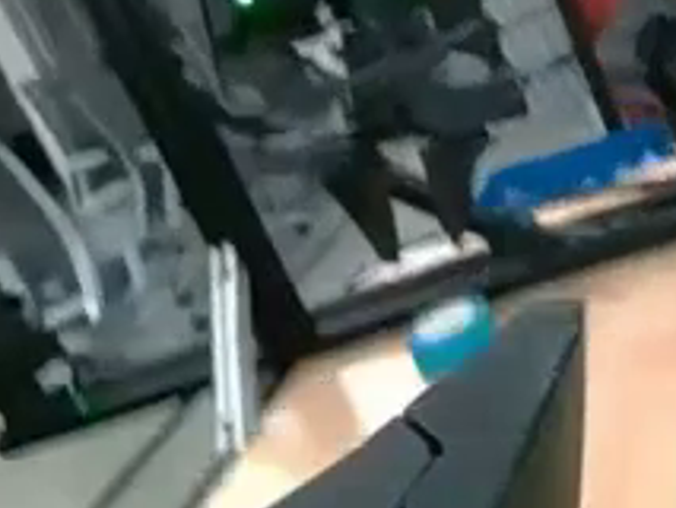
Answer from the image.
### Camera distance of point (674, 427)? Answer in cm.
50.7 cm

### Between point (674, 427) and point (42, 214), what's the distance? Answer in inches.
139.3 in

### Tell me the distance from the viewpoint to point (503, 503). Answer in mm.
63 mm

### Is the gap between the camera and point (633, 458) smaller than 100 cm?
yes

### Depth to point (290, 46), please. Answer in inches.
25.3 in

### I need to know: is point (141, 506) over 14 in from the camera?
yes

